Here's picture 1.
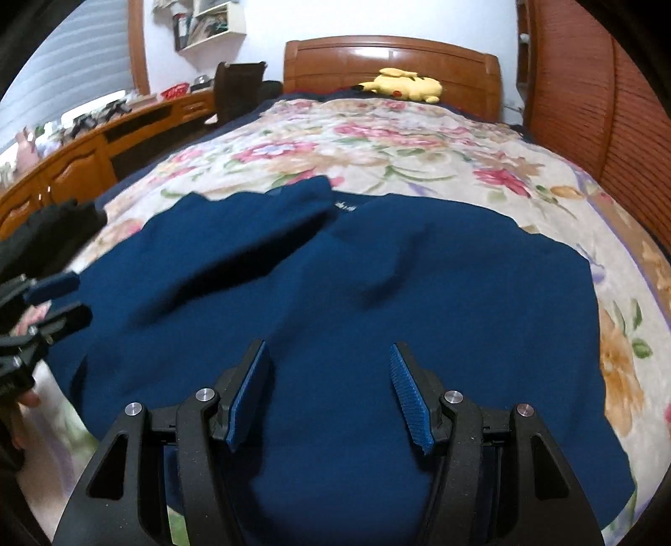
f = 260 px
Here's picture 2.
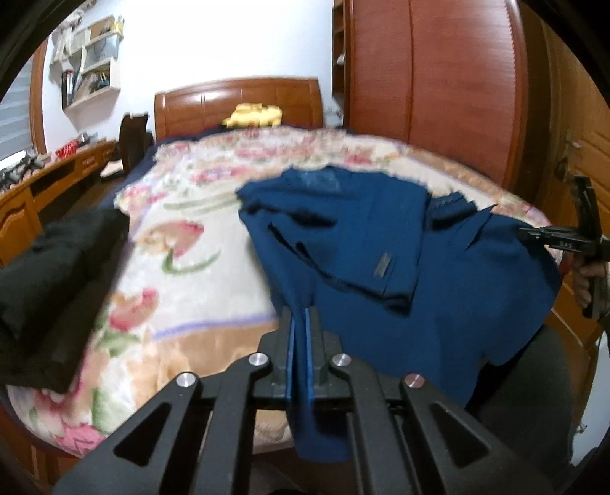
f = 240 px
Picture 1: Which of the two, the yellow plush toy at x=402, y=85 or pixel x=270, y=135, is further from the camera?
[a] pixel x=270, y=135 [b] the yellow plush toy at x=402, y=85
b
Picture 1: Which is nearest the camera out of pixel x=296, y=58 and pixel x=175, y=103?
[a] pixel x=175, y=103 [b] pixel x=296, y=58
a
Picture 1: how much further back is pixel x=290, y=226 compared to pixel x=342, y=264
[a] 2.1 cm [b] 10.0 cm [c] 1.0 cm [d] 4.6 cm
d
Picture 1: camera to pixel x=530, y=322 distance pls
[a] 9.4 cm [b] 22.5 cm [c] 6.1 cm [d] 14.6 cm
d
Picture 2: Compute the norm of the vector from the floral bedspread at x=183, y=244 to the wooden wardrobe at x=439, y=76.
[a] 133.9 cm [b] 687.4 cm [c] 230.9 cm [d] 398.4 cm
a
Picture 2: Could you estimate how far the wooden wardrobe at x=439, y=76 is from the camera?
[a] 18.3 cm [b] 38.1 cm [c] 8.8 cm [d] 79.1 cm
d
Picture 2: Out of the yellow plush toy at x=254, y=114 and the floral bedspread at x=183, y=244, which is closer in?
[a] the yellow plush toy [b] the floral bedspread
b
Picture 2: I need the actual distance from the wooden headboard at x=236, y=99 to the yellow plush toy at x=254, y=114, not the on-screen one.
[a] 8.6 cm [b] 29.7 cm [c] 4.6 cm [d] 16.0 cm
b
